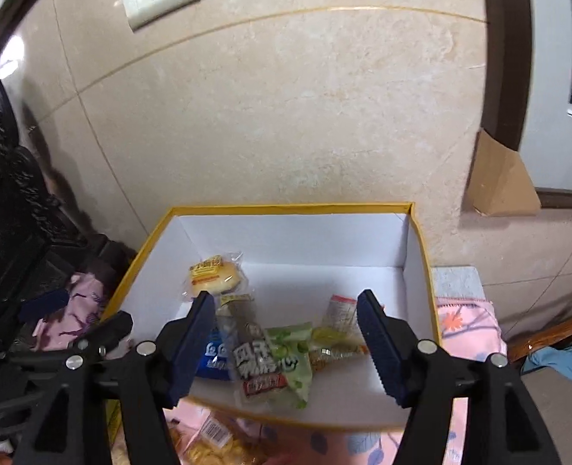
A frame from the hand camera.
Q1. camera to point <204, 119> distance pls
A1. The z-distance from the camera to point <204, 119> is 25.7 centimeters.

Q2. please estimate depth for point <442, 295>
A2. Looking through the camera, point <442, 295> is about 31.2 centimeters away.

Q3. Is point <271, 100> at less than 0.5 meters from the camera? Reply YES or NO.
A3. YES

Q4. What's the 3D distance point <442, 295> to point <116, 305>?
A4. The real-world distance between point <442, 295> and point <116, 305> is approximately 41.2 centimeters.

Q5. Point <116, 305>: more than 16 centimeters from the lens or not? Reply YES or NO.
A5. YES

